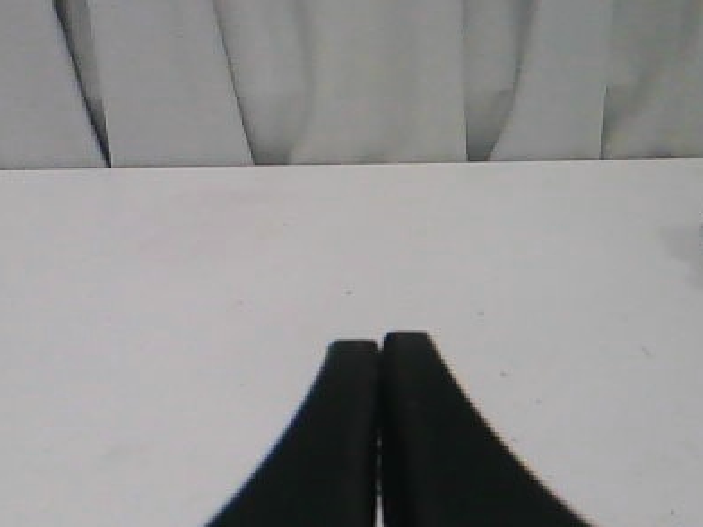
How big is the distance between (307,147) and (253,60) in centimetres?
8.1

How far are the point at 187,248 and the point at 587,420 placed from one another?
31.1cm

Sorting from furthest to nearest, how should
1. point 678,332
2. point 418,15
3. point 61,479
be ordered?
point 418,15, point 678,332, point 61,479

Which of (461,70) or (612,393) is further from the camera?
(461,70)

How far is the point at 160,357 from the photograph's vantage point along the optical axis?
532 millimetres

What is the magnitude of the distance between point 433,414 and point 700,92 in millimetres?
608

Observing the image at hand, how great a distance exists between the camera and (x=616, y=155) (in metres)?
0.692

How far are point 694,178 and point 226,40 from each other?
38.0 cm

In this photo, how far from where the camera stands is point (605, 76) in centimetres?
62.5

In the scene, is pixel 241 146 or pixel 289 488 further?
pixel 241 146

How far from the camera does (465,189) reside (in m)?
0.712

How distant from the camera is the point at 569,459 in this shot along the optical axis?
0.452 m

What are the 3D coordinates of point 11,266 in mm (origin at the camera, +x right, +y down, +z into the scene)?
(-234, 1, 626)

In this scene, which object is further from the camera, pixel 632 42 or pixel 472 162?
pixel 472 162

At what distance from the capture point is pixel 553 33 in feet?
2.010

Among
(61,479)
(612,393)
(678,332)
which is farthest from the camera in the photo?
(678,332)

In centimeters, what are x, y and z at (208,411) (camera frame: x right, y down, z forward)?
(-7.6, 7.8, 48.5)

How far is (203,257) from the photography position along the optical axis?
2.078 ft

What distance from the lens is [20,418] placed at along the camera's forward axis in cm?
48.6

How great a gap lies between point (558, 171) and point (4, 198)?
0.448 m

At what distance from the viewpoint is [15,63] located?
682 mm

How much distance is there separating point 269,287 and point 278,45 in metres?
0.194

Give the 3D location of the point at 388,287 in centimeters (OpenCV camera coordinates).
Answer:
(2.5, 1.6, 59.7)
